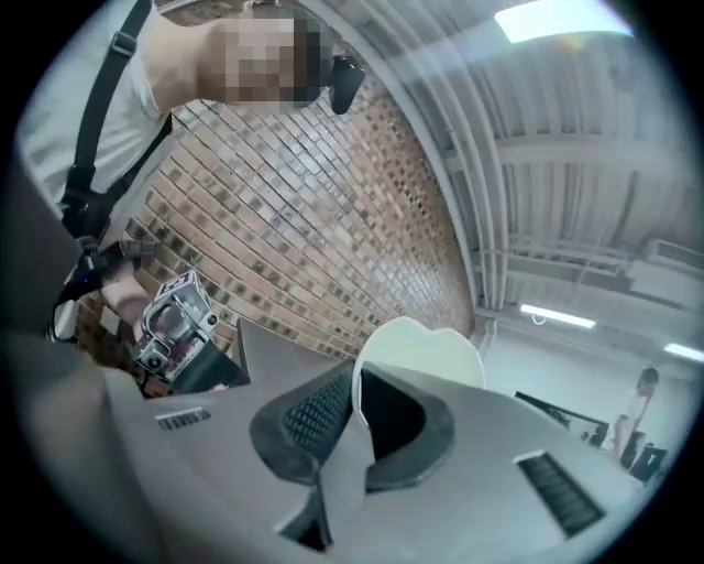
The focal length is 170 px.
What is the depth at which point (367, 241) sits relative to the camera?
3.042 feet

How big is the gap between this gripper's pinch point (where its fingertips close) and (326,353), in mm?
885

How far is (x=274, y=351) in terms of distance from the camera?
17.49 inches

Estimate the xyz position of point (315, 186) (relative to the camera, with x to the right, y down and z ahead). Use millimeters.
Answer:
(-167, -425, 689)

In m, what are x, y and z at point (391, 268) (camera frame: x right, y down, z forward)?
(0.260, -0.081, 1.090)

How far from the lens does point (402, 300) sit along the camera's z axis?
1234 millimetres

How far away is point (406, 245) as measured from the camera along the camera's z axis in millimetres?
1143

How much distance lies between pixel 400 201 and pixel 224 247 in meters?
1.032

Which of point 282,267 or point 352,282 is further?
point 352,282

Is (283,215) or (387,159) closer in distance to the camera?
(283,215)

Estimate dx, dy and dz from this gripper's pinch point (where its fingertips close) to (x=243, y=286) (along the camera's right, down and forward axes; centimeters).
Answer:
(-42.6, -2.7, 49.0)

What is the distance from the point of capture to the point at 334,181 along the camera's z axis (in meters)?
0.738

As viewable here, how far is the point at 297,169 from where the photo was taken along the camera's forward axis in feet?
2.054

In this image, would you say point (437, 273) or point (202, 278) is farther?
point (437, 273)

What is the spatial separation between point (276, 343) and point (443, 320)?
1965mm

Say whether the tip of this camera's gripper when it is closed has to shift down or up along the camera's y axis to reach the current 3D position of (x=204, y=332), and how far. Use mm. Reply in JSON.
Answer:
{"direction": "down", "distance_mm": 26}

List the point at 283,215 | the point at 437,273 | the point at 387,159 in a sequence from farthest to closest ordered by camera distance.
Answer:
the point at 437,273, the point at 387,159, the point at 283,215

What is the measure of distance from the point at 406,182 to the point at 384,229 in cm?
41.9

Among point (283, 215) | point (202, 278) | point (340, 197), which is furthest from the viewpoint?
point (340, 197)

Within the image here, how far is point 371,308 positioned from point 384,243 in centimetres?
41.8

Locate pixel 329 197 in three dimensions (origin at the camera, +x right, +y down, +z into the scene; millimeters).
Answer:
(-107, -392, 740)

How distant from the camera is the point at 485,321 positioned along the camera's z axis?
289.2cm

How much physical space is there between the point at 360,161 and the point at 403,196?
1.300 feet

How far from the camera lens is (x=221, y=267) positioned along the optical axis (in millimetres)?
535

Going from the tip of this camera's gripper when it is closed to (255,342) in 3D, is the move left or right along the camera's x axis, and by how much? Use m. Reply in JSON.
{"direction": "left", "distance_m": 0.265}

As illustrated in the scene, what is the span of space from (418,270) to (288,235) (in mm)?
1030

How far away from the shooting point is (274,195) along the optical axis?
59.9cm
